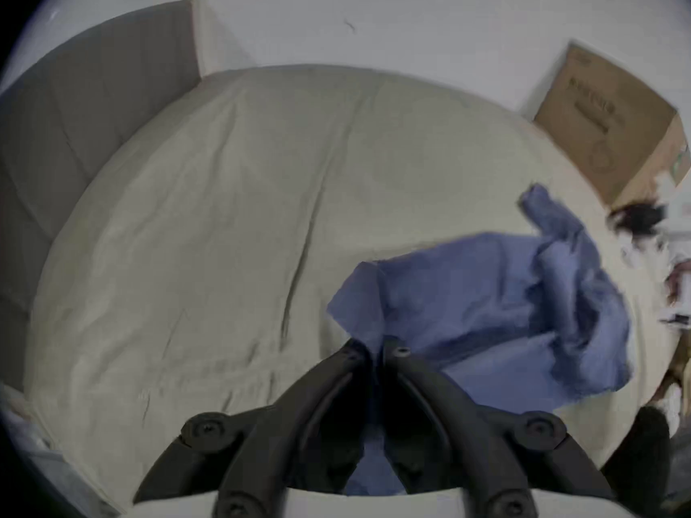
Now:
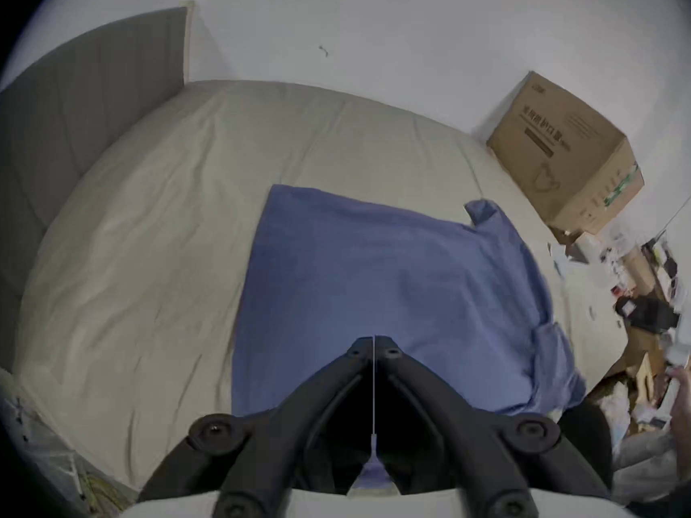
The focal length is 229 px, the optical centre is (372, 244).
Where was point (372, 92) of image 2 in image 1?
[409, 69]
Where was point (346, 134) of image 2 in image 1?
[393, 110]
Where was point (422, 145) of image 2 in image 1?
[476, 121]
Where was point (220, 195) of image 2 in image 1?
[244, 186]
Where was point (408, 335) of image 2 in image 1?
[508, 361]
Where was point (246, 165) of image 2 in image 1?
[277, 148]
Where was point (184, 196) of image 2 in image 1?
[199, 192]
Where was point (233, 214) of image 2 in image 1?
[263, 209]
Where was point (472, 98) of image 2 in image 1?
[515, 71]
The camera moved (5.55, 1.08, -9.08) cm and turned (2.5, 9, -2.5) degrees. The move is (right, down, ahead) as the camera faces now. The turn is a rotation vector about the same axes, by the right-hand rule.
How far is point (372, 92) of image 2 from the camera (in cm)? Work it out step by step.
Match in image 1: (409, 69)
Lens distortion: too large to triangulate
Depth by eye ≈ 85.0 cm
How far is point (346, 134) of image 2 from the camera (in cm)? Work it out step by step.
Match in image 1: (393, 110)
Lens distortion: too large to triangulate
Depth by eye ≈ 57.6 cm
